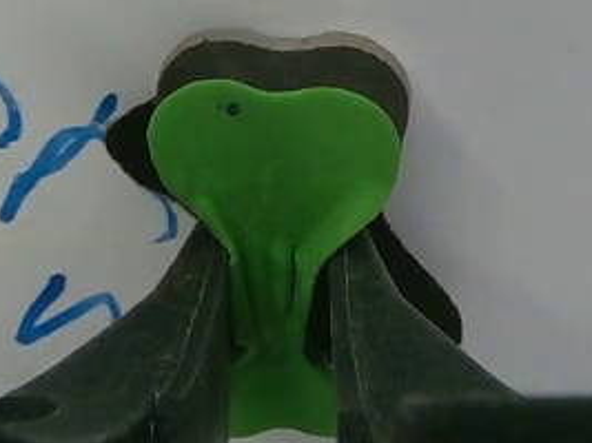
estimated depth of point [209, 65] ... 119mm
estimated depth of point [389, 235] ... 149mm
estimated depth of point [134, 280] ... 177mm
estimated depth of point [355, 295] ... 112mm
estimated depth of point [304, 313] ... 134mm
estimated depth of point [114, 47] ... 140mm
